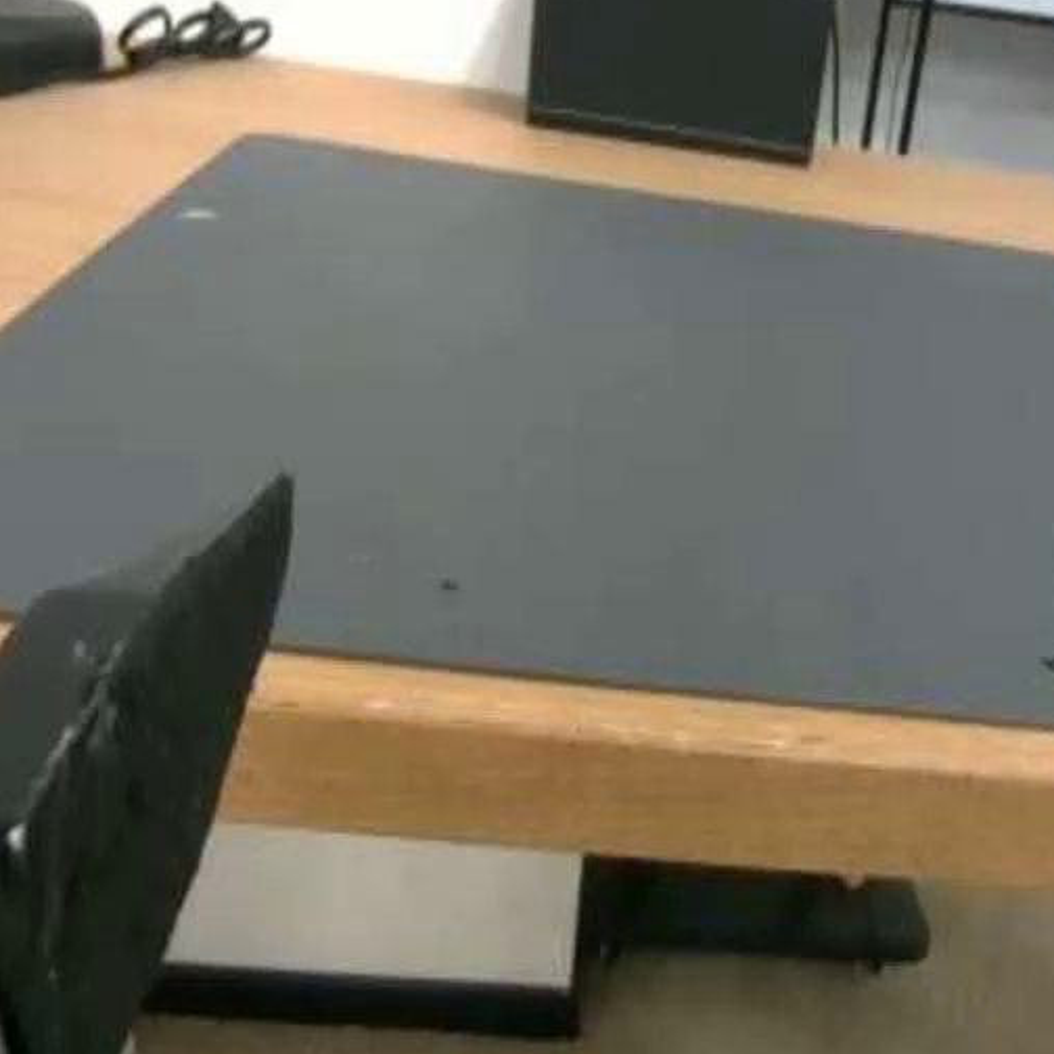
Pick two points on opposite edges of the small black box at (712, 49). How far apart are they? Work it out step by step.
Actual span ≈ 19.8 cm
Opposite edges: (534, 24), (822, 66)
Span in the image = sqrt((822 - 534)^2 + (66 - 24)^2) = 291 px
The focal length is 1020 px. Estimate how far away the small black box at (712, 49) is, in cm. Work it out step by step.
Depth = focal length * actual span / span in the image = 1020 * 19.8 / 291 = 69.4 cm
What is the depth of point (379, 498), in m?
0.271
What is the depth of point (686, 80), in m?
0.693
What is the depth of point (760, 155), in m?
0.715
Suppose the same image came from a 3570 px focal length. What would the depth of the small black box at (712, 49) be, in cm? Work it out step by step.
Depth = focal length * actual span / span in the image = 3570 * 19.8 / 291 = 242.9 cm
